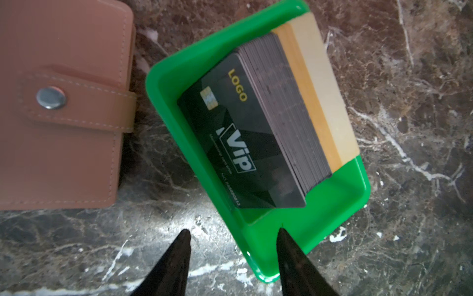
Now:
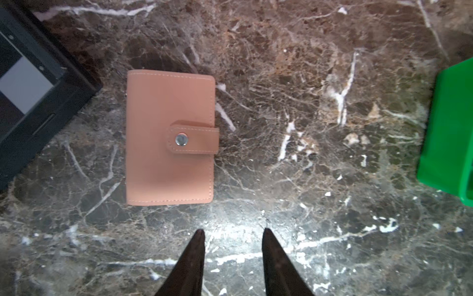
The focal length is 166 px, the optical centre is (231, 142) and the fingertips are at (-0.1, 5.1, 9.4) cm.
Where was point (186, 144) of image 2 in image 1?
[62, 108]
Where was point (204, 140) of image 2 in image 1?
[102, 107]
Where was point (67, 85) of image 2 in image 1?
out of view
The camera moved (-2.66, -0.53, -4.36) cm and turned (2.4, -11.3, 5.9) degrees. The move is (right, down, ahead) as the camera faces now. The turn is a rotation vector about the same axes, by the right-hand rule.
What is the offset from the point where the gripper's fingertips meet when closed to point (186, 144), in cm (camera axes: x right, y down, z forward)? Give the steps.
Same point in image 1: (62, 108)
Lens distortion: small
Without the rotation = (62, 108) rotated by (-2.4, 11.3, -5.9) degrees = (117, 133)
Shift in x = 117 - 186 = -69 px
Pixels from centre = 117 - 231 = -114 px
Depth = (focal length · move right - pixels from centre · move ahead) / shift = (166 · (-2.66) - (-114) · (-4.36)) / (-69) = (-441.56 - 497.04) / (-69) = -938.6 / (-69) = 13.6 cm
Right of the camera = (x - centre x) · depth / focal length = (186 - 231) · 13.6 / 166 = -3.7 cm
Down from the camera = (y - centre y) · depth / focal length = (144 - 142) · 13.6 / 166 = 0.2 cm
From the fingertips = (right, down, depth) - fingertips = (-3.7, 0.2, 13.6) - (-0.1, 5.1, 9.4) = (-3.6, -4.9, 4.2) cm
Is that point where the fingertips would close? no
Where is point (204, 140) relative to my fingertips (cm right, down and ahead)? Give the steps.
Same point in image 1: (102, 107)
Lens distortion: small
Without the rotation = (102, 107) rotated by (-2.4, 11.3, -5.9) degrees = (146, 128)
Shift in x = 146 - 204 = -58 px
Pixels from centre = 146 - 231 = -85 px
Depth = (focal length · move right - pixels from centre · move ahead) / shift = (166 · (-2.66) - (-85) · (-4.36)) / (-58) = (-441.56 - 370.6) / (-58) = -812.16 / (-58) = 14.0 cm
Right of the camera = (x - centre x) · depth / focal length = (204 - 231) · 14.0 / 166 = -2.3 cm
Down from the camera = (y - centre y) · depth / focal length = (140 - 142) · 14.0 / 166 = -0.2 cm
From the fingertips = (right, down, depth) - fingertips = (-2.3, -0.2, 14.0) - (-0.1, 5.1, 9.4) = (-2.2, -5.3, 4.6) cm
Is that point where the fingertips would close? no
